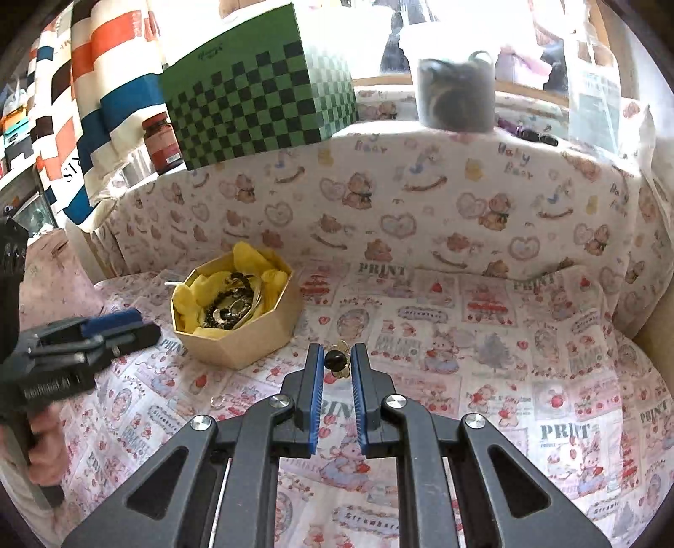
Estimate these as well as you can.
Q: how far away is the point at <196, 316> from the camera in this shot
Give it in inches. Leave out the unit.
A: 8.9
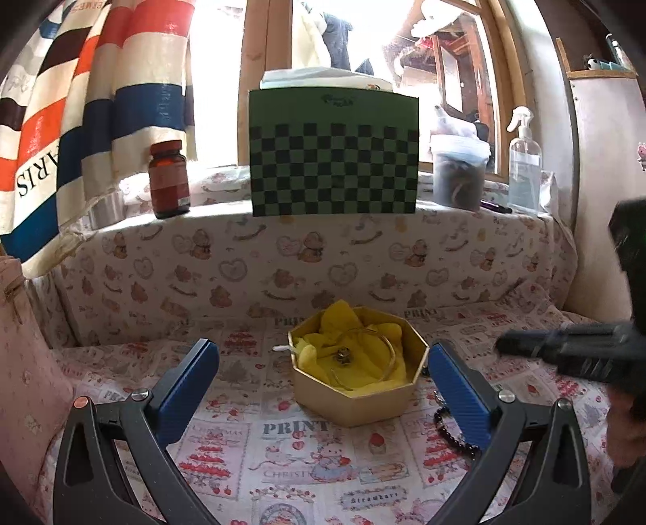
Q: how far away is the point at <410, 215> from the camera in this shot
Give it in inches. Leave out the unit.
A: 11.0
